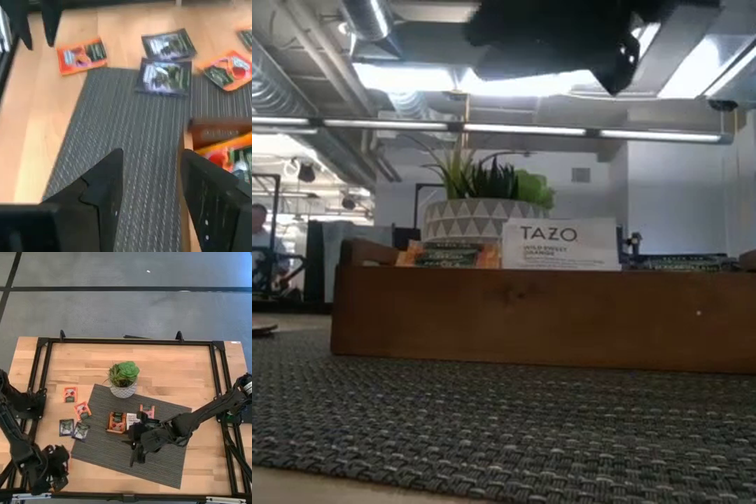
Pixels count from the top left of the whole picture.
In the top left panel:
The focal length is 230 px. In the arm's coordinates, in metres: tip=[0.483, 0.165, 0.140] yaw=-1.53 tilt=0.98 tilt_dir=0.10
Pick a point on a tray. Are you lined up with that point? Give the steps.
Tray: at (224, 131)
Going straight down, the gripper lands at: (153, 228)
Offset right in the image ≈ 0.070 m
Offset up in the image ≈ 0.072 m
Image right, in the arm's axes = (cos(yaw), sin(yaw)) = (cos(-1.53), sin(-1.53)) = (0.041, -0.999)
Image up, in the arm's axes = (-sin(yaw), cos(yaw)) = (0.999, 0.041)
Move = offset right × image right + offset up × image up = 0.070 × (0.041, -0.999) + 0.072 × (0.999, 0.041) = (0.075, -0.067) m
Target = tip + move = (0.483, 0.165) + (0.075, -0.067) = (0.558, 0.098) m
Length of the move = √(0.075² + (-0.067)²) = 0.101 m
Lined up (within 0.02 m)? 0.101 ≥ 0.02, so no
